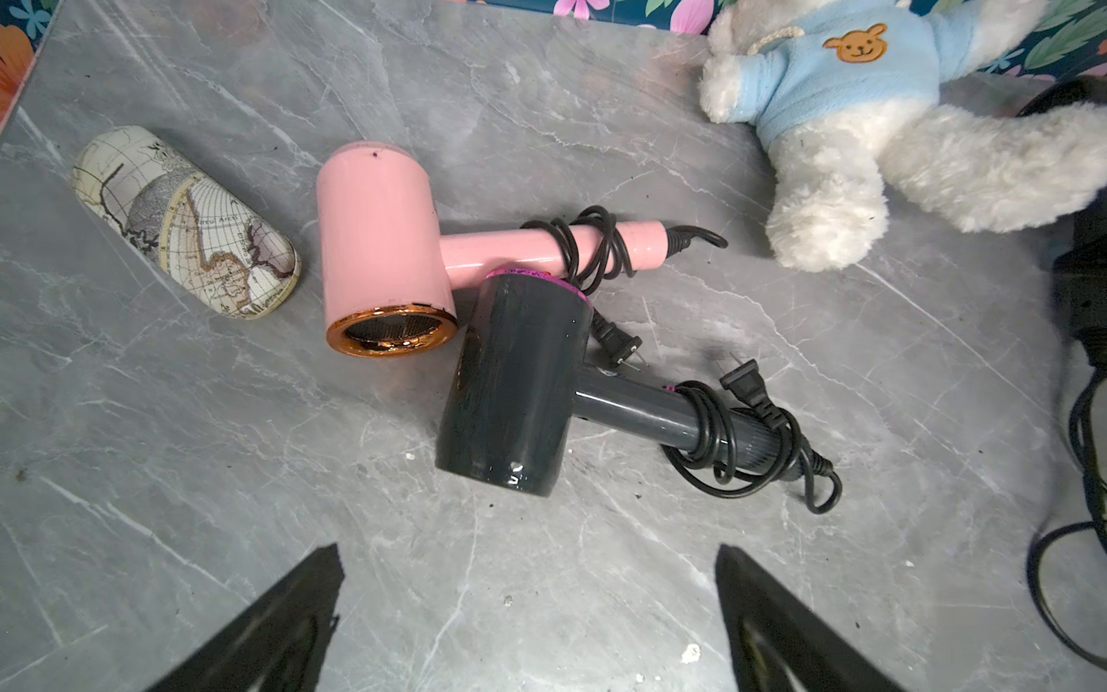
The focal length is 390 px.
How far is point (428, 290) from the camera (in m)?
0.22
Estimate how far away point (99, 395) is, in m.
0.24
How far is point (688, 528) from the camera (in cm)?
26.2
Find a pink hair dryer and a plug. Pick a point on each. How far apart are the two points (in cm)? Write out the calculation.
Pink hair dryer: at (394, 270), depth ≈ 21.4 cm
Plug: at (620, 344), depth ≈ 27.7 cm
Offset in the image plane ≈ 14.4 cm
Depth offset = 27.7 - 21.4 = 6.3 cm
Straight-line distance = sqrt(offset in the image plane^2 + depth offset^2) = sqrt(14.4^2 + 6.3^2) = 15.7 cm
